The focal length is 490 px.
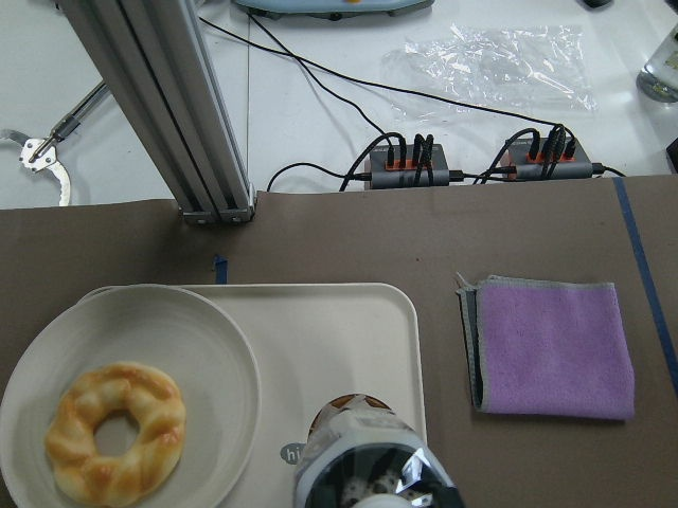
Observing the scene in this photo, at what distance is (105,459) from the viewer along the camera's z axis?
36.6 centimetres

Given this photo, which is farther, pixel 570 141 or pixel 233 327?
pixel 570 141

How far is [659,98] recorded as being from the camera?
677mm

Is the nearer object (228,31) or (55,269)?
(55,269)

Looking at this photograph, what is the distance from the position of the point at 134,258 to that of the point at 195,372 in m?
0.130

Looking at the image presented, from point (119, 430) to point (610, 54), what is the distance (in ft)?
2.556

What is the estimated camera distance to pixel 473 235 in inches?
18.77

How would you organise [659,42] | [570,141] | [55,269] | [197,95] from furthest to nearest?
[659,42], [570,141], [55,269], [197,95]

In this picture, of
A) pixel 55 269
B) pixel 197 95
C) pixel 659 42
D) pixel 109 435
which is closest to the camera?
pixel 197 95

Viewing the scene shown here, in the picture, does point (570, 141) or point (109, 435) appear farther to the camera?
point (570, 141)

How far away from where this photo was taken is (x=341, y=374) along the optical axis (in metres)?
0.422

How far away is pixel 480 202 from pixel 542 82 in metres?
0.307

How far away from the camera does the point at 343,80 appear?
68.6 centimetres

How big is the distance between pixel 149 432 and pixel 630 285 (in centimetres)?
43.8

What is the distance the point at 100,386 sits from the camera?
380 millimetres

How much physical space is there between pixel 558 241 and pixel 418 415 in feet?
0.713

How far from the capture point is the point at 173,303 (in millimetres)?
423

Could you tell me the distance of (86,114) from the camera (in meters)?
0.637

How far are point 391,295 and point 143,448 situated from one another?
236mm

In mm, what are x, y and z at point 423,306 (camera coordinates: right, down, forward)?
(76, 50, 449)

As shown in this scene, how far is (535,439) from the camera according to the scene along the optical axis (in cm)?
40.4

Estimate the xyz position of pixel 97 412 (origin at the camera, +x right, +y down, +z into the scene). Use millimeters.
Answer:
(-187, 124, 378)

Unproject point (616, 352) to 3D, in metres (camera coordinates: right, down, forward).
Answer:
(0.232, 0.085, 0.411)
